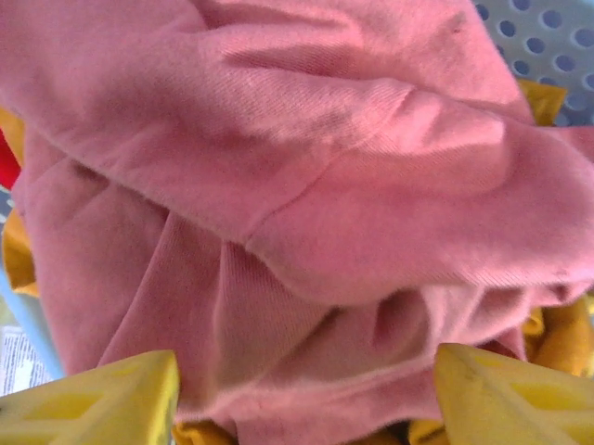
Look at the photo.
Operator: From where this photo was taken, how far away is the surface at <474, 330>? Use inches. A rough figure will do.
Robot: 4 inches
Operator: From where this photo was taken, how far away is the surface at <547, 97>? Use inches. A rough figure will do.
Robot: 6 inches
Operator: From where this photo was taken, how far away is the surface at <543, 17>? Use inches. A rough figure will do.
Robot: 6 inches
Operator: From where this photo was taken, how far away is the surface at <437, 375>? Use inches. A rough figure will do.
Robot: 4 inches
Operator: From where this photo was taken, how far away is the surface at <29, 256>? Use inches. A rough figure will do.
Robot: 6 inches
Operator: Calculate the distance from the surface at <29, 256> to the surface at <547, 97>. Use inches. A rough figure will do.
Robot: 9 inches
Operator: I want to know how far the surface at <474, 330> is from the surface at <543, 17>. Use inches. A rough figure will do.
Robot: 5 inches
